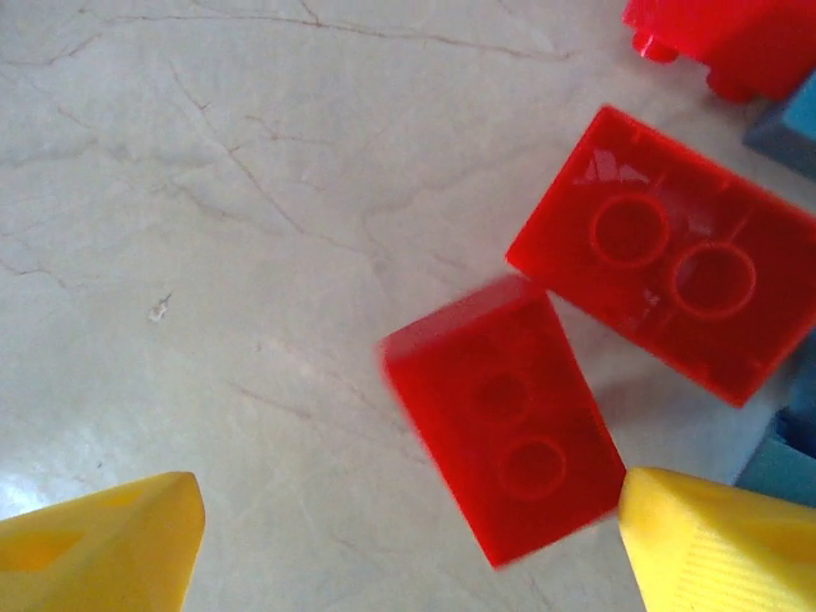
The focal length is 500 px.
If this photo were flipped top-to-bottom, on which side of centre would the blue brick located at (783,134) be: left or right? Right.
Should I advise someone starting from the blue brick located at (783,134) to search to the right in the image for the red lego located at (486,376)? No.
If you crop this photo a little at a time from the top edge, which of the red lego located at (486,376) or the blue brick located at (783,134) gets cut off first? The blue brick.
